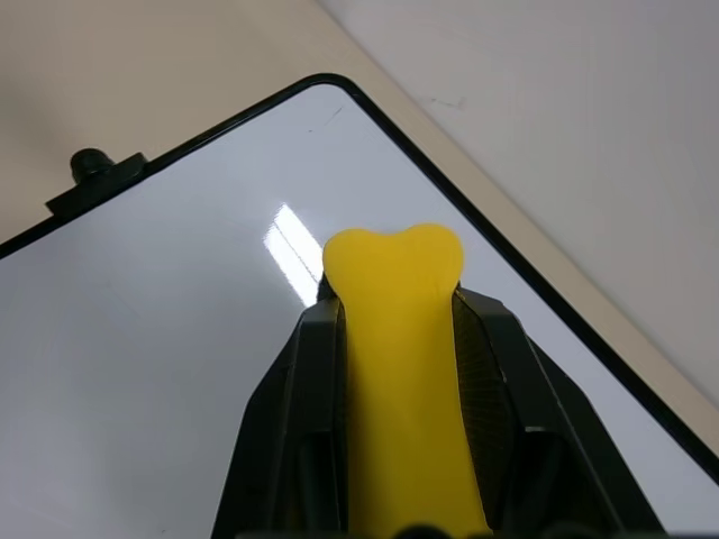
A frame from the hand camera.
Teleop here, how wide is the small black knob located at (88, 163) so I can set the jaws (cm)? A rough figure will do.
About 1cm.
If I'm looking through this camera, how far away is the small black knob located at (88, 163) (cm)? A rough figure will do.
The depth is 13cm.
